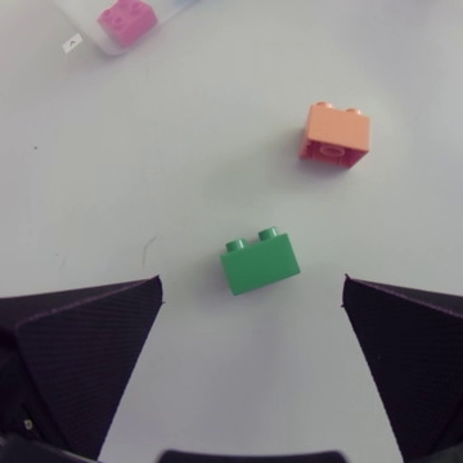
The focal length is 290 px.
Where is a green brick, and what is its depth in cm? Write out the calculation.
Position in the image: (263, 261)
Edge pixels: (223, 271), (293, 248)
Span in pixels = √((293 − 223)² + (271 − 248)²) = 74 px
True span ≈ 3.2 cm
Distance = focal length × true span / span in pixels = 290 × 3.2 / 74 = 12.5 cm
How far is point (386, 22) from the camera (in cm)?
17.4
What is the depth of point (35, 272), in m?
0.159
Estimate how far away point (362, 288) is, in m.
0.092
